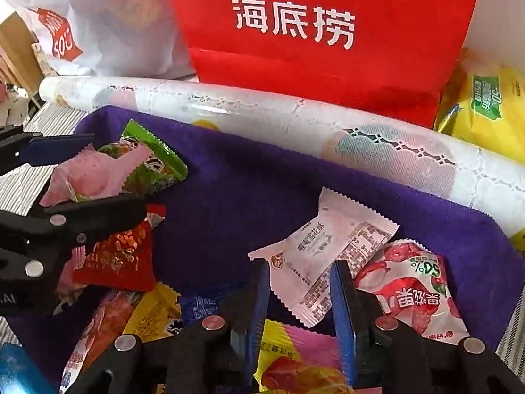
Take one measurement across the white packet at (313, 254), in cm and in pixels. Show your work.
Real size ~ 7.3 cm
Edge pixels: (276, 295), (361, 203)
Size in the image = sqrt((361 - 276)**2 + (295 - 203)**2) = 125 px
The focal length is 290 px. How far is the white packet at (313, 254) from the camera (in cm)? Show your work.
Depth = focal length * real size / size in the image = 290 * 7.3 / 125 = 16.9 cm
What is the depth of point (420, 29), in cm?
13.5
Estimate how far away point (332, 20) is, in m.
0.157
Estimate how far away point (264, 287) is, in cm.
10.0
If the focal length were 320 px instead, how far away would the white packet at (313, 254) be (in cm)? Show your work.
Depth = focal length * real size / size in the image = 320 * 7.3 / 125 = 18.7 cm
